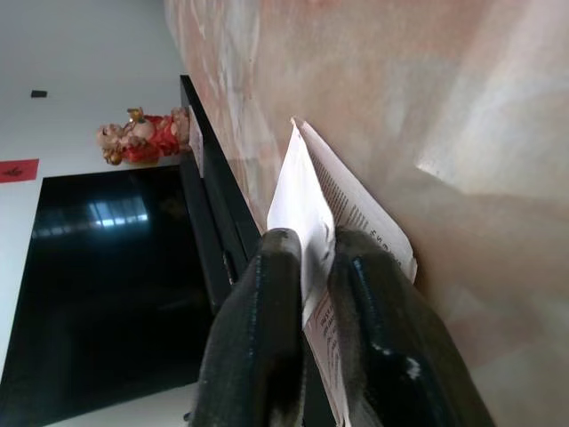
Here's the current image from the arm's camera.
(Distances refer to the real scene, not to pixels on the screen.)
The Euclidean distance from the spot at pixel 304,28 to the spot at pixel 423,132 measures 8.2 centimeters.
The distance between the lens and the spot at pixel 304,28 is 14.6 centimeters.
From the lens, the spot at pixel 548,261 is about 6.7 centimeters away.
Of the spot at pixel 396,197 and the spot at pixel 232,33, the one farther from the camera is the spot at pixel 232,33.
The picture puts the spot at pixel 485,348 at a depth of 8.3 centimeters.
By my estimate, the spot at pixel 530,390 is 7.4 centimeters from the camera.
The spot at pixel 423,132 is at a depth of 9.3 centimeters.
